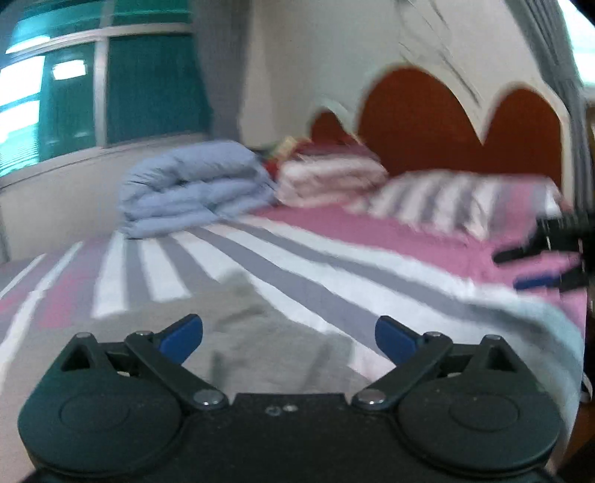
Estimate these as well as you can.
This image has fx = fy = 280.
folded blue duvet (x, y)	(197, 189)
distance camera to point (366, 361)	21cm.
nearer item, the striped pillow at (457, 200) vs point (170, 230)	The striped pillow at (457, 200).
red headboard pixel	(420, 119)
